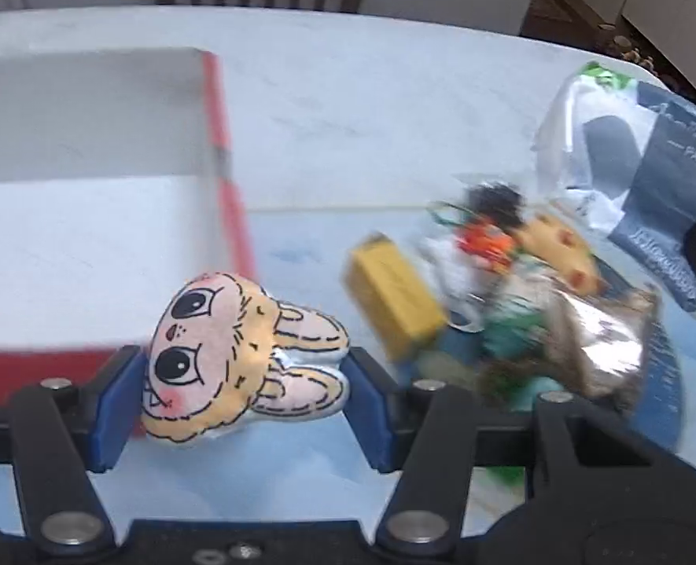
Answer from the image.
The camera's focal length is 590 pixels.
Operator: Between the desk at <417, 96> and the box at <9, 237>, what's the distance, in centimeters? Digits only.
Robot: 39.0
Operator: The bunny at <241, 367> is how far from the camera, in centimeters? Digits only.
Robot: 14.0
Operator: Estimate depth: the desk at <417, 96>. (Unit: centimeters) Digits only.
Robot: 54.9
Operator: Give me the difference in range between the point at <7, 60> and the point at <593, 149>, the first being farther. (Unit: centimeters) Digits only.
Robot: 11.5
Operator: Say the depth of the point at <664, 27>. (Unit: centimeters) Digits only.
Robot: 218.0
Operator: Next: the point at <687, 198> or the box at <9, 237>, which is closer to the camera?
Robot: point at <687, 198>
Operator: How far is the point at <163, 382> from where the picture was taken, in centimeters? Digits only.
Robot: 14.1
